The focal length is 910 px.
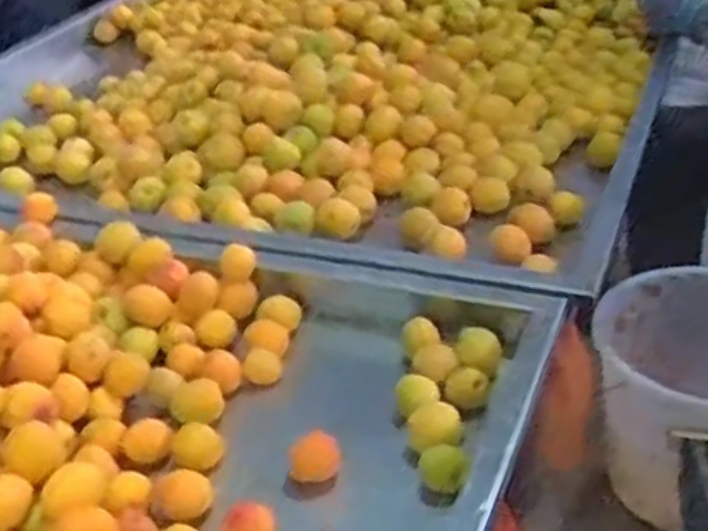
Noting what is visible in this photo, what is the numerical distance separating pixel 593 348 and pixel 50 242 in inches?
26.51

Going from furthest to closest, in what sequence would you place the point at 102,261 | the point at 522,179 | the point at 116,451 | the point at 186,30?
the point at 186,30 → the point at 522,179 → the point at 102,261 → the point at 116,451

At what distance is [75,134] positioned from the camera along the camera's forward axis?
1.233 m

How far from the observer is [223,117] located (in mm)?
1141

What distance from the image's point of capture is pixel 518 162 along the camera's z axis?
1.072 meters

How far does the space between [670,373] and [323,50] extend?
63.8 centimetres

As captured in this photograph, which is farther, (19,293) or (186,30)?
(186,30)

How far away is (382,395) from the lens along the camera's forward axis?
82.9 cm

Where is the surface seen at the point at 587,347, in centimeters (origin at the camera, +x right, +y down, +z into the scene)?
(30.2, 10.6, 117.4)

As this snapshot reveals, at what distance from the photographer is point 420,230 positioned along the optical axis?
3.106ft

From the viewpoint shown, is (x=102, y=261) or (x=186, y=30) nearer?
(x=102, y=261)

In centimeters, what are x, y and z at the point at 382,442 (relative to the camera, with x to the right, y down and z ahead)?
(2.5, 15.4, 79.2)

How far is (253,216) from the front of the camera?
1.006 m

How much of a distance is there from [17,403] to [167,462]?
12.6 cm

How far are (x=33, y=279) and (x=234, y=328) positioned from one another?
0.188 metres

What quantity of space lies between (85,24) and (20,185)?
0.627 metres

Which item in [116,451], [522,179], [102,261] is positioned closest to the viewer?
[116,451]

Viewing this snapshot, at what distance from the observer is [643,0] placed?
4.594ft

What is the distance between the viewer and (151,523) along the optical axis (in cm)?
68.3

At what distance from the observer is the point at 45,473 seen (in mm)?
703

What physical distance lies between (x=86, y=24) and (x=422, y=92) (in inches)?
29.88

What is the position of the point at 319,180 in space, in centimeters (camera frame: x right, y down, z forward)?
(-4.0, -9.8, 105.8)

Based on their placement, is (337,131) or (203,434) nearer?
(203,434)
